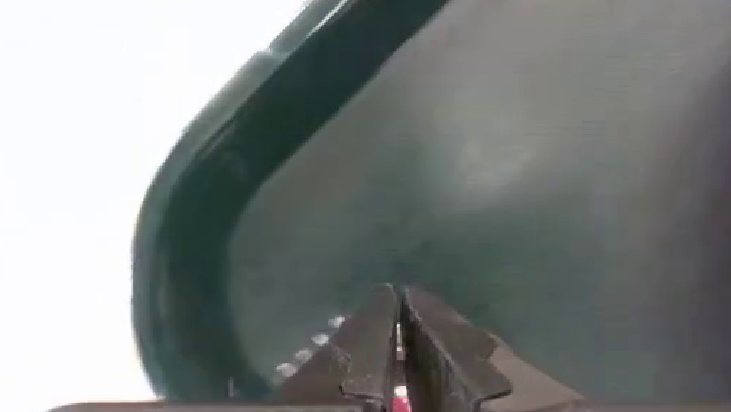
Could you estimate how far the spot at (x=289, y=258) is from the camera in millimeters? -> 147 mm
Which is farther from the spot the photo was taken from, the spot at (x=398, y=32) or the spot at (x=548, y=388)? -> The spot at (x=398, y=32)
Give an estimate of the distance between the spot at (x=35, y=78) and the spot at (x=548, y=388). In millimeters, please. -> 177 mm
How far does the spot at (x=259, y=36) lie from the point of view of this shot in millimeters? -> 146 mm
So how far is the spot at (x=2, y=321) from the spot at (x=289, y=258) in millimeters? -> 109 mm
camera to the spot at (x=35, y=78) distance pls
In millimeters, please. -> 155 mm
Along the viewing direction, how far away is the spot at (x=152, y=142) in millimeters? -> 152 mm
